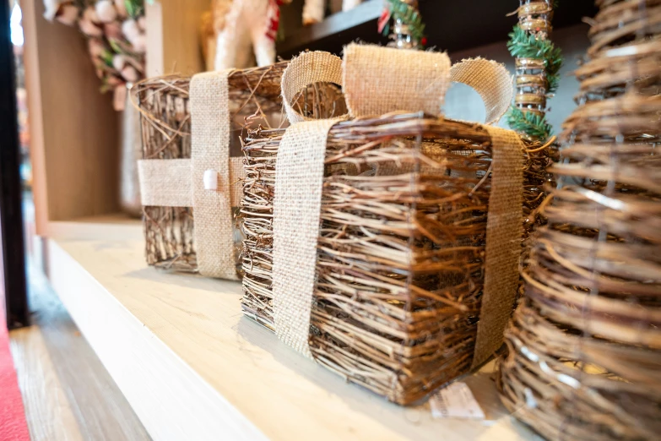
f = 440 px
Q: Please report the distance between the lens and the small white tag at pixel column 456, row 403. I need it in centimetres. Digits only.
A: 28.7
